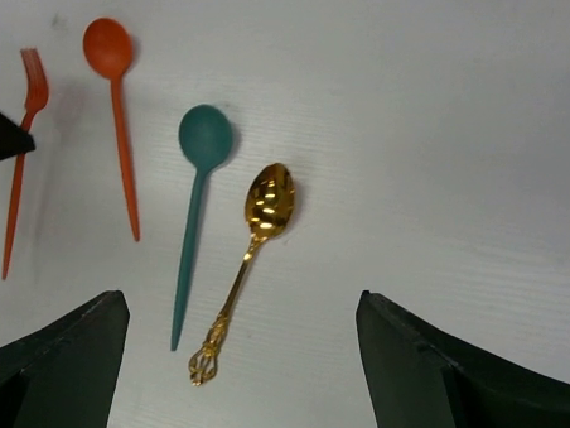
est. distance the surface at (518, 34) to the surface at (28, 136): 35 cm
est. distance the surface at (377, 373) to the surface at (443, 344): 3 cm
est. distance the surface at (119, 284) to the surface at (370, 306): 27 cm
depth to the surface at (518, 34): 33 cm
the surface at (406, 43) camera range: 35 cm
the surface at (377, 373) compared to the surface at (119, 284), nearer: the surface at (377, 373)
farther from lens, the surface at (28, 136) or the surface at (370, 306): the surface at (28, 136)
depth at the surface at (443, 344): 10 cm
